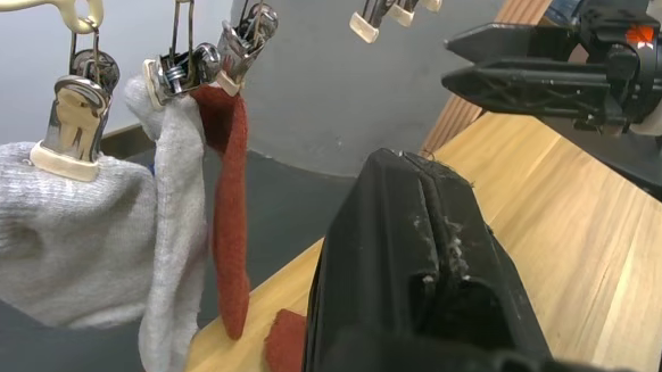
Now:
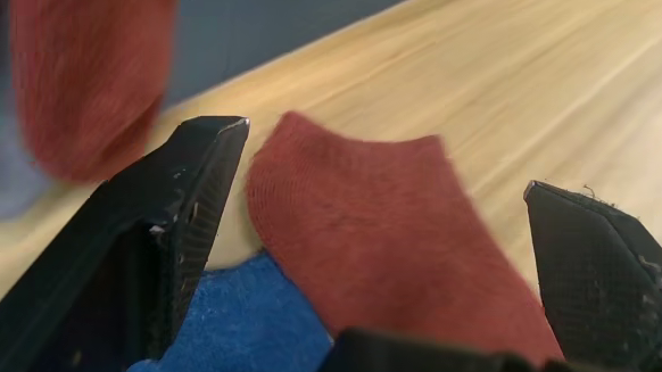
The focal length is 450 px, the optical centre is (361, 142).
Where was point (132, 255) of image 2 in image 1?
on the gripper
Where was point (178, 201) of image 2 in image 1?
on the gripper
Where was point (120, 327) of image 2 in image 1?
on the gripper
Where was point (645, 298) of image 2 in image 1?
on the gripper
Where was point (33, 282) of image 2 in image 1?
on the gripper
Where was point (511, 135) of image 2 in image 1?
hidden
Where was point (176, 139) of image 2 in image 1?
on the gripper
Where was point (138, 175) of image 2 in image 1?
on the gripper
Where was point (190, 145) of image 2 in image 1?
on the gripper
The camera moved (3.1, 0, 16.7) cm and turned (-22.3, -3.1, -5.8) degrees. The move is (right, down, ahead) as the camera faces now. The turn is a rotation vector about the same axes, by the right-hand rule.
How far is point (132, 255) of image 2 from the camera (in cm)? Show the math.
In image 1: it moves with the camera, so can't triangulate
Estimated depth ≈ 6.2 cm
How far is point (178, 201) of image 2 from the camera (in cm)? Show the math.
In image 1: it moves with the camera, so can't triangulate
Estimated depth ≈ 6.5 cm
